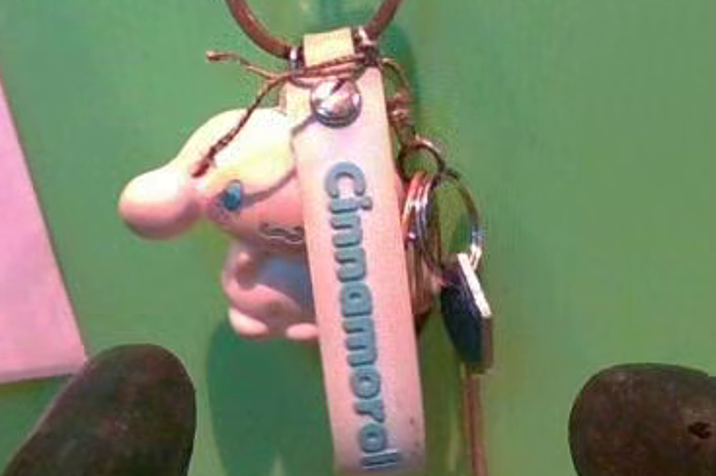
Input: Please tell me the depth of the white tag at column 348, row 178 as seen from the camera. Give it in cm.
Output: approximately 10.2 centimeters
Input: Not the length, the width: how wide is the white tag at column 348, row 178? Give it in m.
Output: approximately 0.012 meters
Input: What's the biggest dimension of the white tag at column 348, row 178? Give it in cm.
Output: approximately 4.6 centimeters
